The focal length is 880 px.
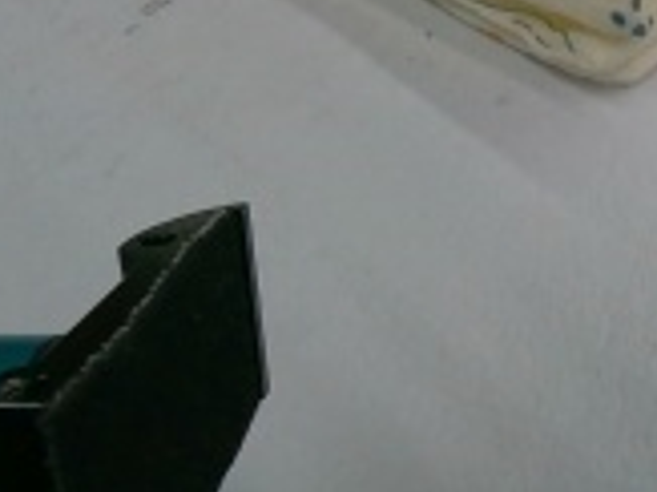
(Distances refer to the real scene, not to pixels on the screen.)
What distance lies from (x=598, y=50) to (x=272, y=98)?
8.2 cm

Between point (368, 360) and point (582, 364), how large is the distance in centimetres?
4.0

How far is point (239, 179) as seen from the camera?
0.21m

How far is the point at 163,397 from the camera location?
0.09 meters

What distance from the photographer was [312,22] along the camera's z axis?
0.23m

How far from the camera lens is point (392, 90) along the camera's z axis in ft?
0.68

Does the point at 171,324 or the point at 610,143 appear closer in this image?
the point at 171,324

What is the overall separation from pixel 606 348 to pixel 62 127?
14.9cm

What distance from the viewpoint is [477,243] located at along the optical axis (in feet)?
0.58

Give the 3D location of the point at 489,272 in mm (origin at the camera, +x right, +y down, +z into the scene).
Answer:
(32, 5, 171)

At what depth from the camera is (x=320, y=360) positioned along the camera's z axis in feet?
0.56

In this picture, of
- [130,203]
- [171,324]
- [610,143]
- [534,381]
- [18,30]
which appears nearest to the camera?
[171,324]

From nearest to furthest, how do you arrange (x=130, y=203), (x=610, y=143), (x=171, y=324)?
(x=171, y=324), (x=610, y=143), (x=130, y=203)

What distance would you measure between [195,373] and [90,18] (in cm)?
19.3

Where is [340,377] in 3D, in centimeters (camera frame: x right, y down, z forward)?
(0.3, 2.4, 16.8)

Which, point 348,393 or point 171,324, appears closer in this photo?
point 171,324

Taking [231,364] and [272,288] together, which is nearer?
[231,364]

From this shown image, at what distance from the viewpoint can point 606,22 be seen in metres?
0.17

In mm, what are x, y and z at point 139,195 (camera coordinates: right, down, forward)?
(-42, -12, 213)

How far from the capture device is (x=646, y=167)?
0.17m

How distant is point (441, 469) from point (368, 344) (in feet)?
0.10

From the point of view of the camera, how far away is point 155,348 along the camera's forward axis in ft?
0.28

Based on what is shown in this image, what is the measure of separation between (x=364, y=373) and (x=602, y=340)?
1.76 inches
